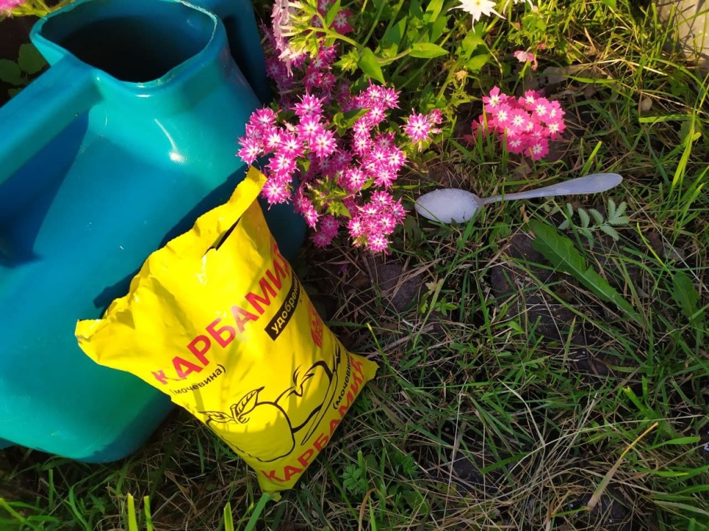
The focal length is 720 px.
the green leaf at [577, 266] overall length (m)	0.134
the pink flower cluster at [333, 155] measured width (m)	0.155
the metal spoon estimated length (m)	0.192
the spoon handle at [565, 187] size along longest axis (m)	0.131
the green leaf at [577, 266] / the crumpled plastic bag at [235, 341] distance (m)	0.316
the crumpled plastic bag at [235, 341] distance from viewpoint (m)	0.522
